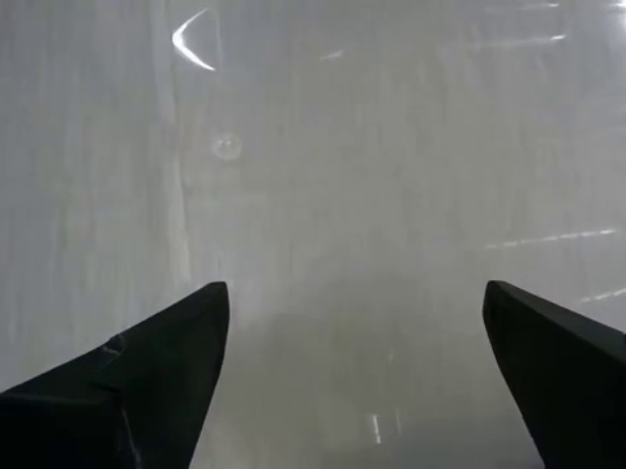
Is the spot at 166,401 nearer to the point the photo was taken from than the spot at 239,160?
yes

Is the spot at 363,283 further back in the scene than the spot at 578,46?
no

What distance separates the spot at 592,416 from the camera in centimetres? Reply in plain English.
The camera is 7.0 cm from the spot at 592,416.

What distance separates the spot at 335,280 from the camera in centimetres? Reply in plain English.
Maybe 22.0 cm.

